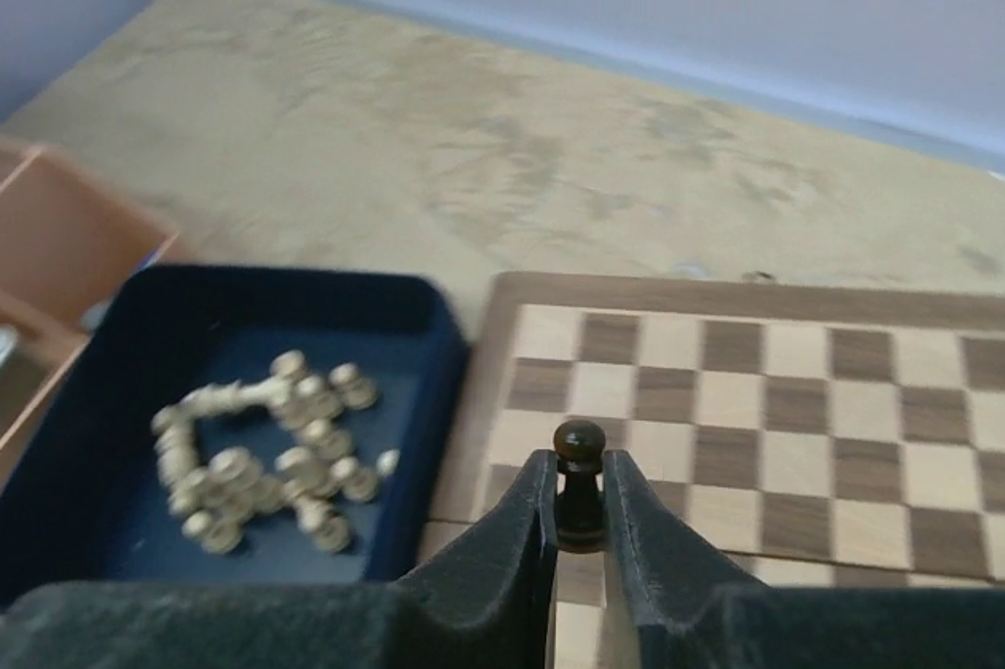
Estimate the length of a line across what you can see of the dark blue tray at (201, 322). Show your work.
Physical size: about 19.8 cm
Opposite edges: (30, 442), (453, 408)
Size in the image = sqrt((453 - 30)^2 + (442 - 408)^2) = 424 px
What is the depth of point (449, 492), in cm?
31.9
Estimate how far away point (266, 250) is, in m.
0.44
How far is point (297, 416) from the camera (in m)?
0.34
